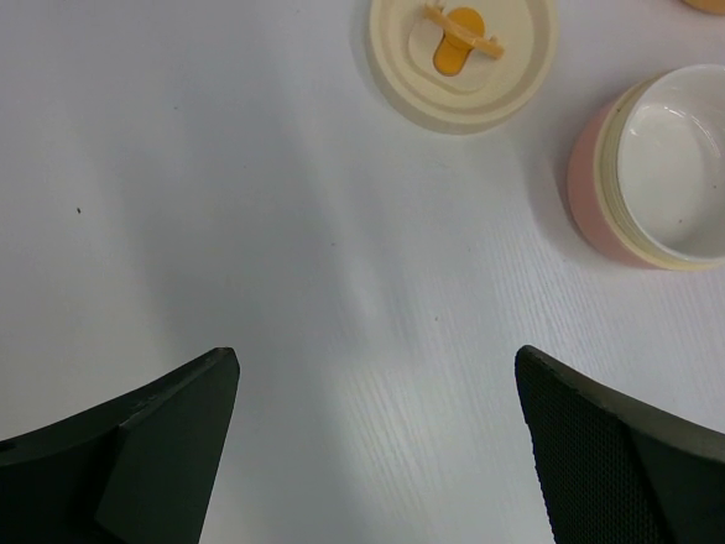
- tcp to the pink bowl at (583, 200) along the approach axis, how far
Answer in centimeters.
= 15.1
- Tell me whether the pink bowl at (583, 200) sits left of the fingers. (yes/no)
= no
